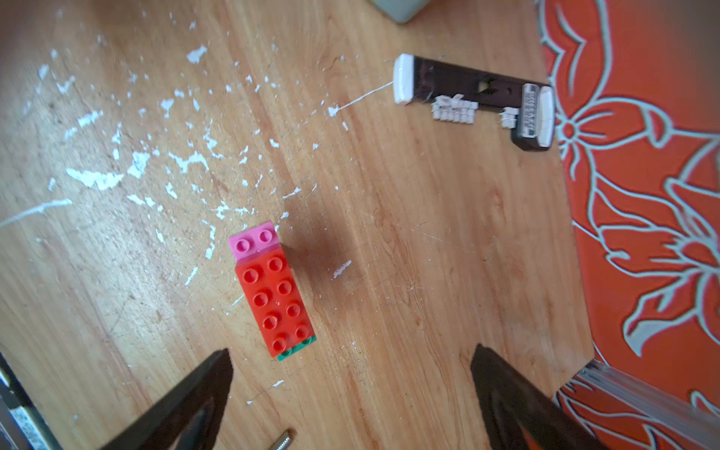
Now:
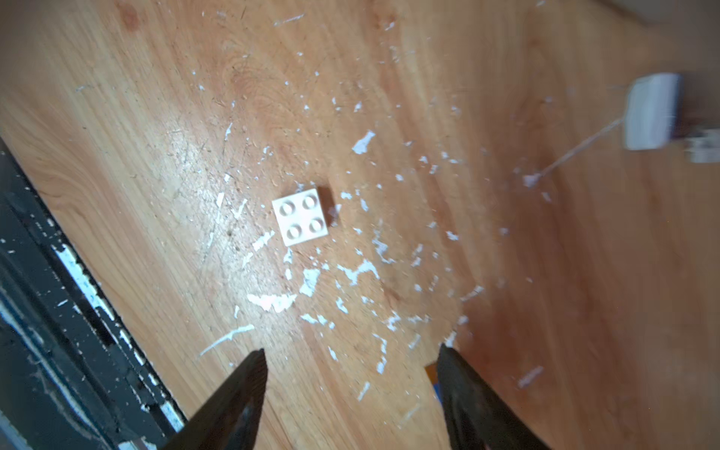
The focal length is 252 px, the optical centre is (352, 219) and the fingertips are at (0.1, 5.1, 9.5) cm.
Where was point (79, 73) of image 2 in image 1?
out of view
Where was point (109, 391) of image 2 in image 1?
out of view
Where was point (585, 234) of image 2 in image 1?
[374, 158]
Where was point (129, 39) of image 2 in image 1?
out of view
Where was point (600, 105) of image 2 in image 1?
[377, 69]
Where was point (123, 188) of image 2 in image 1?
out of view
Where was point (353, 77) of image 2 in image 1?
[189, 2]
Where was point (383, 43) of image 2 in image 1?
out of view
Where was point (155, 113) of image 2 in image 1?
out of view
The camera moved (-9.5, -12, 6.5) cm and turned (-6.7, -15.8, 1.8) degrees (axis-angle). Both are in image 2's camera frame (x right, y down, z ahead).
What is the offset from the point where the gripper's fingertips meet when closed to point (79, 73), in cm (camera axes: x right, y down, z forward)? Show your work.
Match in image 1: out of view, so can't triangulate
Depth ≈ 17.1 cm
Right of the camera ≈ -18.6 cm
Down from the camera ≈ -9.2 cm
Offset = (right, down, depth) - fingertips = (-18.6, -9.2, 17.1) - (0.1, 5.1, 9.5) = (-18.7, -14.3, 7.6) cm
Would the fingertips close on that exact spot? no
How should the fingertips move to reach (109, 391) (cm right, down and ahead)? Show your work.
Match in image 1: out of view, so can't triangulate
Depth ≈ 21.0 cm
Right of the camera ≈ -20.3 cm
Down from the camera ≈ 13.4 cm
Offset = (right, down, depth) - fingertips = (-20.3, 13.4, 21.0) - (0.1, 5.1, 9.5) = (-20.4, 8.3, 11.5) cm
Would the fingertips close on that exact spot? no
